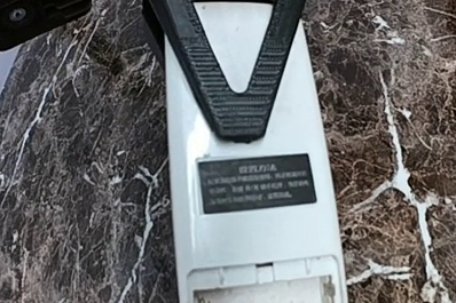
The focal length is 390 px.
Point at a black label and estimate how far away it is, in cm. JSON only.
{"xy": [264, 182], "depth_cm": 12.3}
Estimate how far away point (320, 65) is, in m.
0.340
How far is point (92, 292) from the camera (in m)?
0.344
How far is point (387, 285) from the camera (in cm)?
24.8
